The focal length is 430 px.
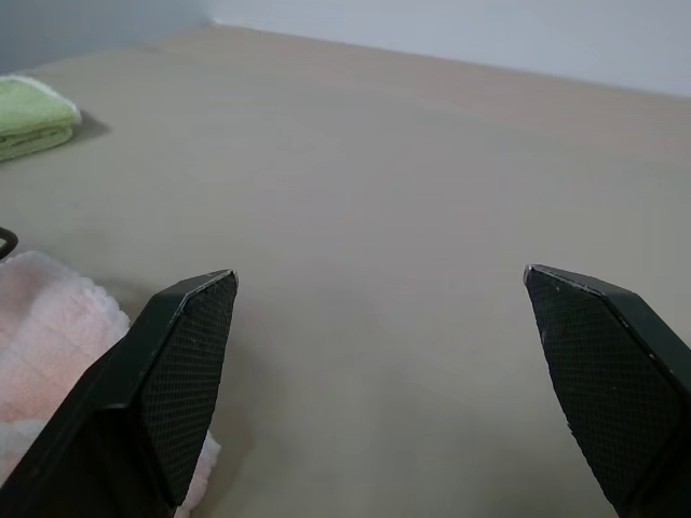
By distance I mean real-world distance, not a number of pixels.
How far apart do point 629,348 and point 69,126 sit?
1.598 ft

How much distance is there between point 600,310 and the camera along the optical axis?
7.4 centimetres

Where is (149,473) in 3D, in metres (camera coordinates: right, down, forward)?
(-0.029, 0.032, 0.063)

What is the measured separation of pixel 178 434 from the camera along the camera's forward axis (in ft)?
0.225

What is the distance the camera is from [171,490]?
6.5 centimetres

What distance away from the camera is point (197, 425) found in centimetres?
7.6

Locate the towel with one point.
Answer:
[42, 325]

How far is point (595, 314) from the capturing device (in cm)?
7.5

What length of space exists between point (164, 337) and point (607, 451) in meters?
0.075

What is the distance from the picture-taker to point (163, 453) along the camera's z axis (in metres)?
0.064

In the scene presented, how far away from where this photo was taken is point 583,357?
0.078 metres

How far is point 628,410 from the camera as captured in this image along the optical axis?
6.6 centimetres

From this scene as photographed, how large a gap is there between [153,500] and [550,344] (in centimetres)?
8.0

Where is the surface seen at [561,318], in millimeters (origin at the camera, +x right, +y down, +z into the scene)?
(45, 12, 86)
